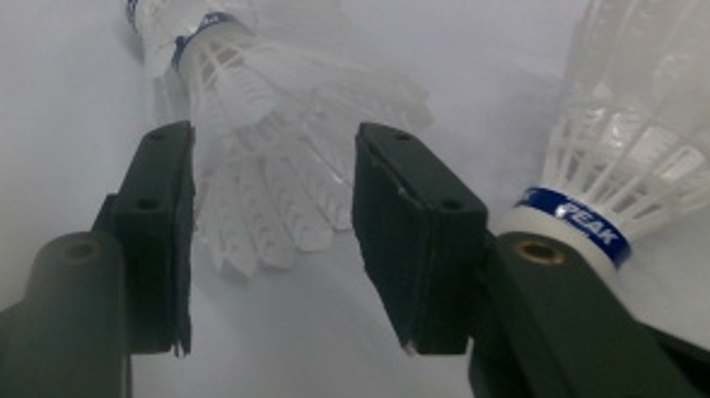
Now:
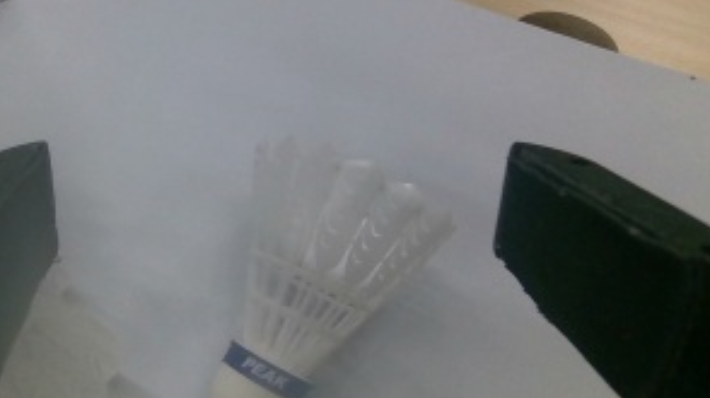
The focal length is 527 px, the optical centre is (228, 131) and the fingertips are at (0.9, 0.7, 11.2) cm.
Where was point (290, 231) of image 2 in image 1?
[657, 68]
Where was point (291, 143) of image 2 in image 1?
out of view
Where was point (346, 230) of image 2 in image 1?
out of view
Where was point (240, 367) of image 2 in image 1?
[555, 212]
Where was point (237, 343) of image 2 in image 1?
[550, 190]
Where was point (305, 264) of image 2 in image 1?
[660, 103]
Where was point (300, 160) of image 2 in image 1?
out of view
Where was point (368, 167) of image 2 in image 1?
out of view
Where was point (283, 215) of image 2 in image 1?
[650, 53]
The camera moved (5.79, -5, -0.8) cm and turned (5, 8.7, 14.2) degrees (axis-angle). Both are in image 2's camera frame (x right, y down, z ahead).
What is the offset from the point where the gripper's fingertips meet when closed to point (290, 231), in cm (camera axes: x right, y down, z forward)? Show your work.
Match in image 1: (657, 68)
Lens distortion: small
Corrected for the turn = (657, 68) rotated by (-5, -8.7, -14.2) degrees = (515, 35)
Disparity in x = 515 - 290 = 225 px
Pixels from centre = 515 - 228 = 287 px
Depth = (focal length * move right - pixels from centre * move ahead) / disparity = (527 * 5.79 - 287 * (-0.8)) / 225 = (3051.33 - (-229.6)) / 225 = 3280.93 / 225 = 14.6 cm
Right of the camera = (x - centre x) * depth / focal length = (290 - 228) * 14.6 / 527 = 1.7 cm
Down from the camera = (y - centre y) * depth / focal length = (231 - 131) * 14.6 / 527 = 2.8 cm
Offset = (right, down, depth) - fingertips = (1.7, 2.8, 14.6) - (0.9, 0.7, 11.2) = (0.8, 2.1, 3.4) cm
Between the fingers? no
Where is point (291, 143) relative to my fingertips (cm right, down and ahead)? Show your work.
Match in image 1: out of view, so can't triangulate
Estimated depth: about 14.7 cm
Right of the camera = (x - centre x) * depth / focal length = (291 - 228) * 14.7 / 527 = 1.8 cm
Down from the camera = (y - centre y) * depth / focal length = (143 - 131) * 14.7 / 527 = 0.3 cm
Offset = (right, down, depth) - fingertips = (1.8, 0.3, 14.7) - (0.9, 0.7, 11.2) = (0.9, -0.4, 3.5) cm
Between the fingers? no
